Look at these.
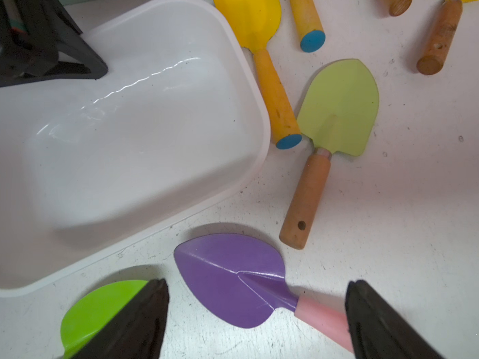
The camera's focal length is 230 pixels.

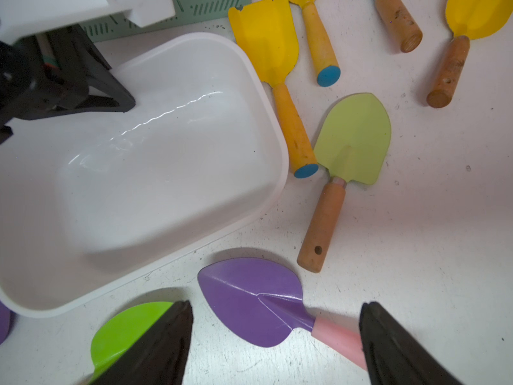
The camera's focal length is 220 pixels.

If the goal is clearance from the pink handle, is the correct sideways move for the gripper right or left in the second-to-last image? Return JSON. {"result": "left"}
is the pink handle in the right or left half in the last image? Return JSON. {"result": "right"}
